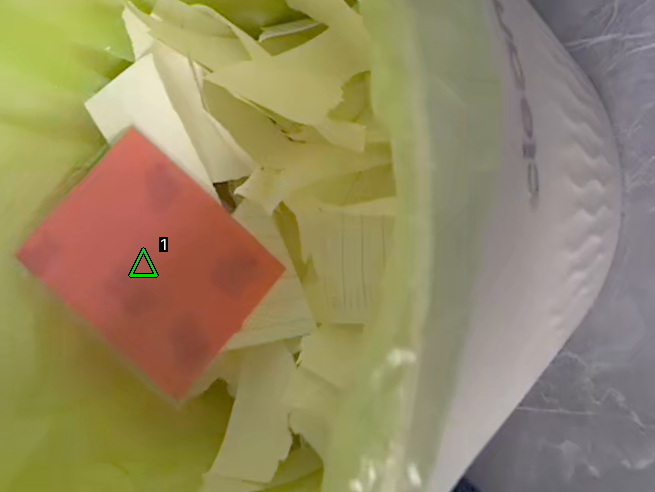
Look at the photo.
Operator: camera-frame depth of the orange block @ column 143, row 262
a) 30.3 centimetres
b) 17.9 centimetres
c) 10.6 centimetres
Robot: a
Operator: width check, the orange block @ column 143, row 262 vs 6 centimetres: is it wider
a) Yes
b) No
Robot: a
